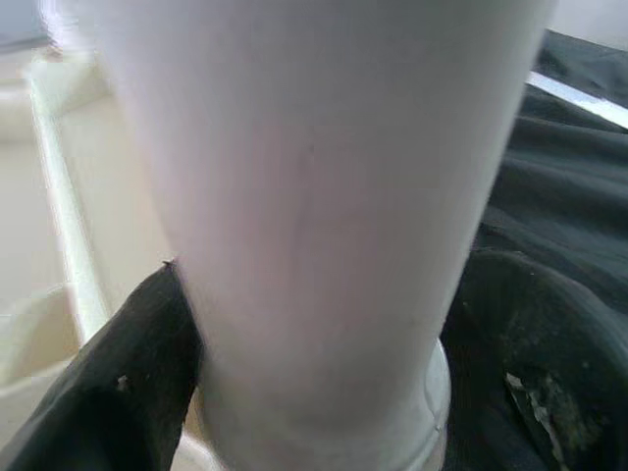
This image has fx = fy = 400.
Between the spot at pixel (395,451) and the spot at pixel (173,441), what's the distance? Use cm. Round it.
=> approximately 4 cm
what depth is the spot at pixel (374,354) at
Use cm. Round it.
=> approximately 6 cm
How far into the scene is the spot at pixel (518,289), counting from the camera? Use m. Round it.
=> approximately 0.07 m
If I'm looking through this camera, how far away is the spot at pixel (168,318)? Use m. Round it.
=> approximately 0.06 m
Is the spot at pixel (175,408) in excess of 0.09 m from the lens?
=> no
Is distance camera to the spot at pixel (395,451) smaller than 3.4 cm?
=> no
